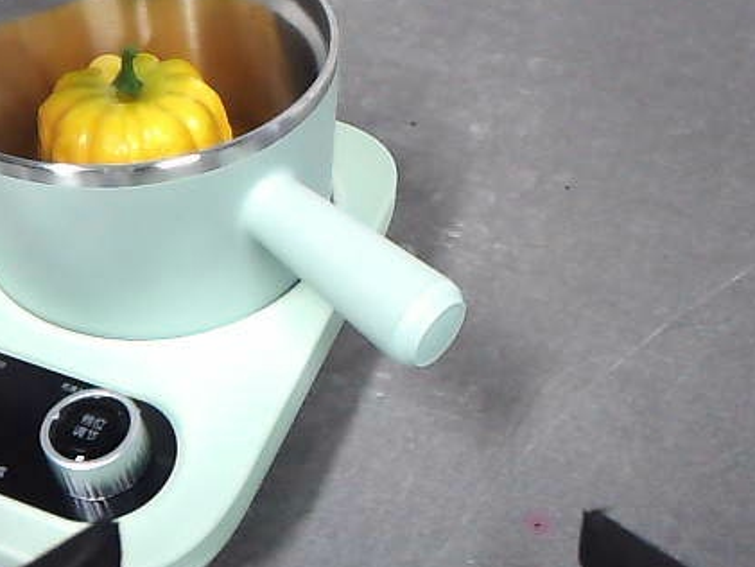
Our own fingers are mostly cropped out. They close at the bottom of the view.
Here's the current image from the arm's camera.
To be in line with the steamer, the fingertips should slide 6.9 cm to the left.
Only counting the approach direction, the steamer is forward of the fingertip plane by 16.8 cm.
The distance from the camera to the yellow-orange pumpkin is 33.0 cm.
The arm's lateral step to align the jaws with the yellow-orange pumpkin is 8.8 cm to the left.
